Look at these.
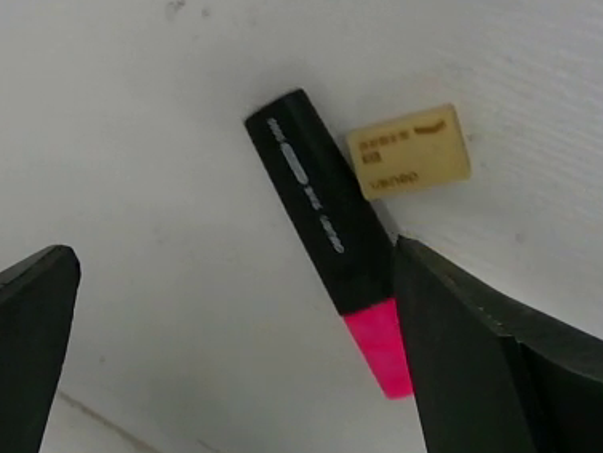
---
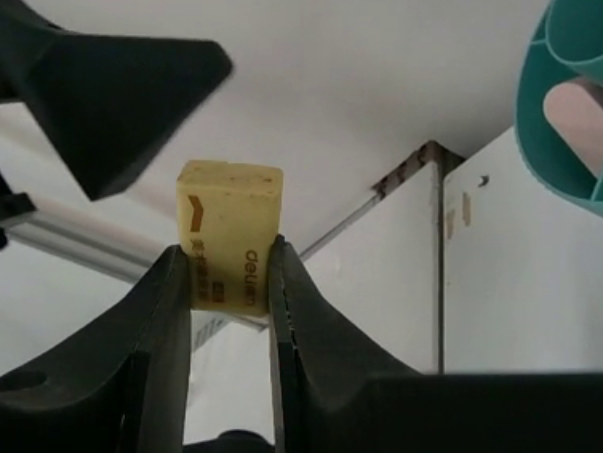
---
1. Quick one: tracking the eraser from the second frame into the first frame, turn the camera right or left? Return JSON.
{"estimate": "right"}
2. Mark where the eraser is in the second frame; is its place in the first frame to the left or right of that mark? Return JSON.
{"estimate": "right"}
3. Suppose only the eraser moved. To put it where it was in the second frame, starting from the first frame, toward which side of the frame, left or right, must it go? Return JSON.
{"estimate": "left"}
